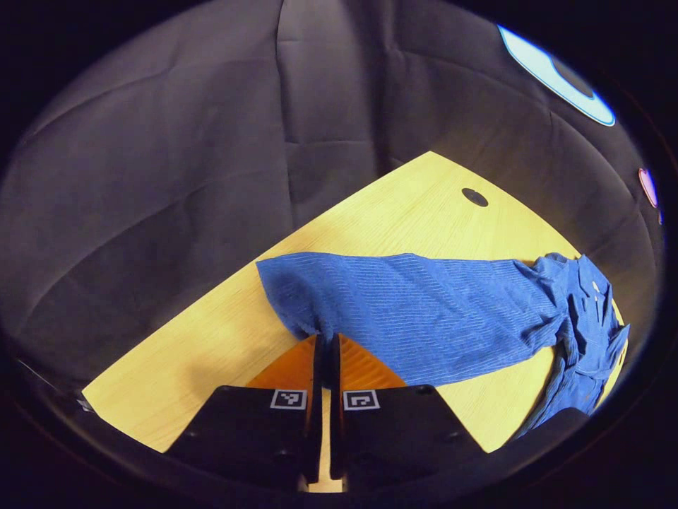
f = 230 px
(1) From the camera, how far is the outstretched sleeve at (412, 304)?
Solution: Roughly 7.6 inches
(2) please estimate depth for point (393, 246)
Solution: Roughly 9.6 inches
(3) Tell me the distance from the camera to point (385, 410).
Solution: Roughly 2.4 inches
(4) What's the distance from my viewpoint to point (439, 131)?
Solution: Roughly 16.3 inches
(5) Which is closer to where the photo was taken from, point (374, 204) or point (398, 125)?
Solution: Point (374, 204)
(6) What's the distance from my viewpoint to point (440, 371)?
Solution: Roughly 5.8 inches
(7) Tell me how far into the scene point (152, 186) sits, measured from the camera.
Solution: Roughly 12.2 inches
(8) How far apart, point to point, are the outstretched sleeve at (412, 304) and point (440, 371)?
Solution: Roughly 2.9 inches
